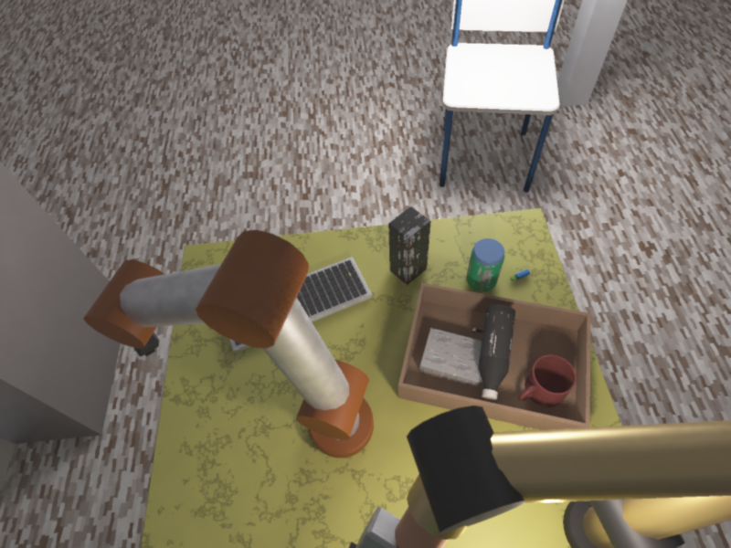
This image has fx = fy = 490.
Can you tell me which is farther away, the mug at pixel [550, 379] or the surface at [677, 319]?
Farther: the surface at [677, 319]
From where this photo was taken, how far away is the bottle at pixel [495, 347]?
I'd estimate 1030 mm.
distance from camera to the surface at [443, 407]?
I'd estimate 1072 mm.
